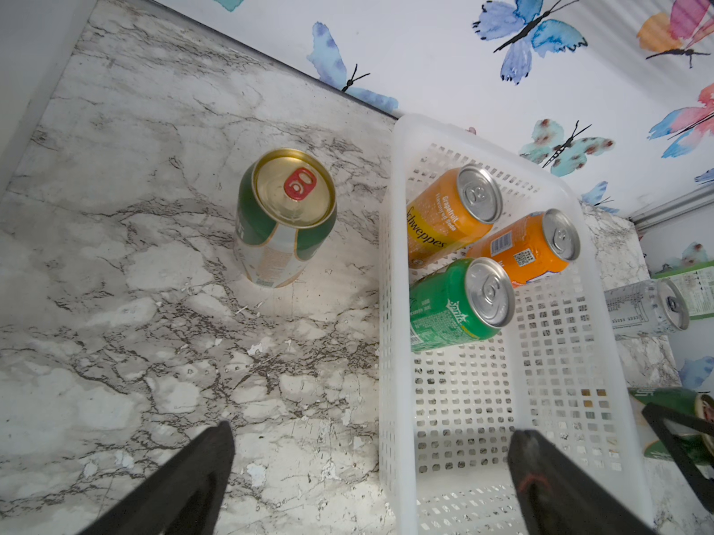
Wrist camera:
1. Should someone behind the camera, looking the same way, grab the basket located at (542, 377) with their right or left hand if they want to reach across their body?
left
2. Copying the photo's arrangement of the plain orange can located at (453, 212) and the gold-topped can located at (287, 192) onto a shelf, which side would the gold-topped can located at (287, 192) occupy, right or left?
left
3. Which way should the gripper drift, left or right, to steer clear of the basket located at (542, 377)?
left
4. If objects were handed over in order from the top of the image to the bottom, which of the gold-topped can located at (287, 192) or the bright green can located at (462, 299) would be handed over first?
the gold-topped can
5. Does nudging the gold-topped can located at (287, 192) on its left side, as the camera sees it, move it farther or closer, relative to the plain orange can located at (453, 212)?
closer
